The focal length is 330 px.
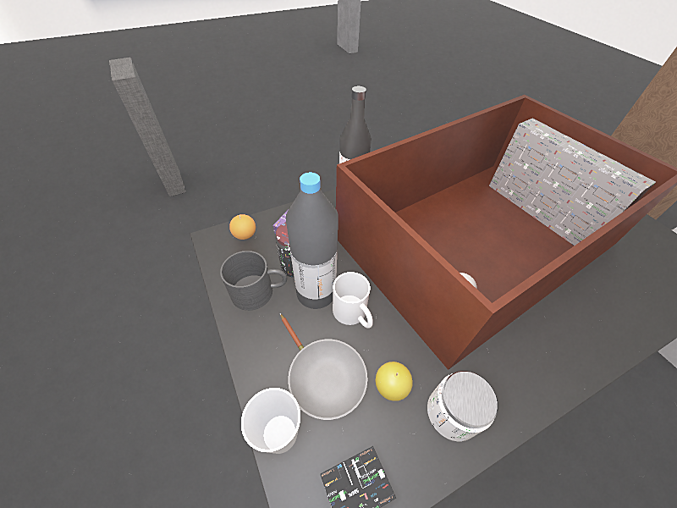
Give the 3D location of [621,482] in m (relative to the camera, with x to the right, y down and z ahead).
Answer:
(0.950, 0.765, 1.095)

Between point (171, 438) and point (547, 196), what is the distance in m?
1.408

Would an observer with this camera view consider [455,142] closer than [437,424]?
No

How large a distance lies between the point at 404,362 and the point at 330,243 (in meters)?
0.278

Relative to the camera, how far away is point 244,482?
1.072 m

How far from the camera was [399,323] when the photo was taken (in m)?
0.682

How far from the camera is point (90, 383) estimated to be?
4.119 ft

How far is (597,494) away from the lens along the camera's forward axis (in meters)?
1.073

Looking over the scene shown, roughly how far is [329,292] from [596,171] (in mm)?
642

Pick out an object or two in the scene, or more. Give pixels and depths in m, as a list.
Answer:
- jar (462, 405): 0.491 m
- box (565, 181): 0.781 m
- mug (351, 292): 0.708 m

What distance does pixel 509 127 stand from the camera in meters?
0.923

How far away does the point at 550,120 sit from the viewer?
32.93 inches

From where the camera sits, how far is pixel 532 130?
79.8 centimetres

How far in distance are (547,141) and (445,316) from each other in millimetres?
538

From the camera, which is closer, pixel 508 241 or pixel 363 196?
pixel 363 196

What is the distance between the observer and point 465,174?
0.967 m

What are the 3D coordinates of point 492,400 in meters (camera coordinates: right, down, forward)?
(0.234, 0.223, 0.498)

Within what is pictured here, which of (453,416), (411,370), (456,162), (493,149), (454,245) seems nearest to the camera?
(453,416)
